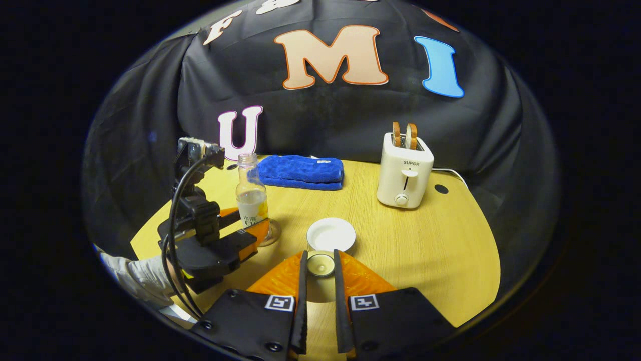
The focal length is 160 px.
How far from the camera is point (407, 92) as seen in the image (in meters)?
0.404

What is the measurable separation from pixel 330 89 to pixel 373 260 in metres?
0.610

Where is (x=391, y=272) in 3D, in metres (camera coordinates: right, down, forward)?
(0.135, 0.190, 0.246)

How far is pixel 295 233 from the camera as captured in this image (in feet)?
1.170

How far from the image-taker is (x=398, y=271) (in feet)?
0.801

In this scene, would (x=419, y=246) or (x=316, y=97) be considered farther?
(x=316, y=97)

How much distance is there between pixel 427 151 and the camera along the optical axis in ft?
1.111

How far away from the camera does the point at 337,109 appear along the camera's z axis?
0.541 metres

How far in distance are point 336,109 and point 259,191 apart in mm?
469

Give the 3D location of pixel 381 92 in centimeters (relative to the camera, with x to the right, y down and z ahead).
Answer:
(20.8, -36.7, 44.1)

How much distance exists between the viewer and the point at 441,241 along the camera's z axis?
0.922 feet

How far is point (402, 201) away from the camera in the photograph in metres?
0.367

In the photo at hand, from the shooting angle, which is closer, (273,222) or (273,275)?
(273,275)

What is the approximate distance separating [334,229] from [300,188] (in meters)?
0.258

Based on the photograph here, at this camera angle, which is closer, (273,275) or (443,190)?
(273,275)

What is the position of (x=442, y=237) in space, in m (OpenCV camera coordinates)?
(0.298, 0.145, 0.290)

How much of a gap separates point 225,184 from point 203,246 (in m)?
0.489

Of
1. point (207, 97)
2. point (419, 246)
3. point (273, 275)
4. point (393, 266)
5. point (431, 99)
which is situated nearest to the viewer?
point (273, 275)

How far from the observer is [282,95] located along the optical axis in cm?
54.9

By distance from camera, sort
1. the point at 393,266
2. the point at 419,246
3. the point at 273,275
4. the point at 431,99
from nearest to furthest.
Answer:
the point at 273,275, the point at 393,266, the point at 419,246, the point at 431,99

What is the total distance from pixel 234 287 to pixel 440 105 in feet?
2.701

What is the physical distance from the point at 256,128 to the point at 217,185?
0.351m

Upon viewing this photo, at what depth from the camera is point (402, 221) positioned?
36.1 centimetres
